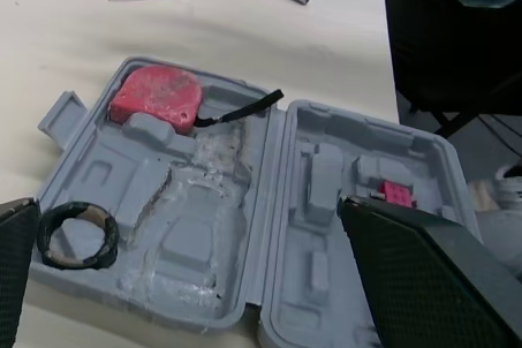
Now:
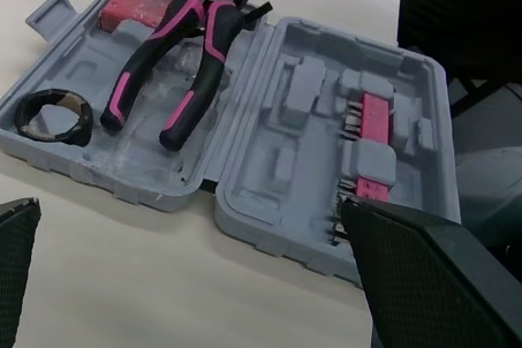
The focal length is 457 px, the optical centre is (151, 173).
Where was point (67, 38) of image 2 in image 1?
[80, 139]
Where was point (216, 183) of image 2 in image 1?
[259, 307]
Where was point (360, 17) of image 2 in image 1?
[359, 88]
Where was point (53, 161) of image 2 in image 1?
[84, 292]
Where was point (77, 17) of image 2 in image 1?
[88, 115]
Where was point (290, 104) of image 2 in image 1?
[316, 201]
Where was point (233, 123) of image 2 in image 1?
[262, 228]
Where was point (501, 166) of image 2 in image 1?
[511, 233]
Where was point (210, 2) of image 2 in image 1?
moved
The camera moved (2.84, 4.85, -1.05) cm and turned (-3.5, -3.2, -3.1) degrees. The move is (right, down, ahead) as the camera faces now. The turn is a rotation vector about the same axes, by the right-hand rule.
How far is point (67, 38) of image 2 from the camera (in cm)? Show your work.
Match in image 1: (80, 139)
Lens distortion: small
With the camera's turn undone = (80, 139) rotated by (3.5, 3.2, 3.1) degrees = (108, 108)
Parallax in y = 108 − 38 = 70 px
Pixels from centre = 108 − 173 = -65 px
Depth = (focal length × move down − pixels from centre × move ahead) / parallax = (457 × 4.85 − (-65) × (-1.05)) / 70 = (2216.45 − 68.25) / 70 = 2148.2 / 70 = 30.7 cm
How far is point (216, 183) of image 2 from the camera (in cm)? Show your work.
Match in image 1: (259, 307)
Lens distortion: small
With the camera's turn undone = (259, 307) rotated by (3.5, 3.2, 3.1) degrees = (278, 285)
Parallax in y = 285 − 183 = 102 px
Pixels from centre = 285 − 173 = 112 px
Depth = (focal length × move down − pixels from centre × move ahead) / parallax = (457 × 4.85 − 112 × (-1.05)) / 102 = (2216.45 − (-117.6)) / 102 = 2334.05 / 102 = 22.9 cm
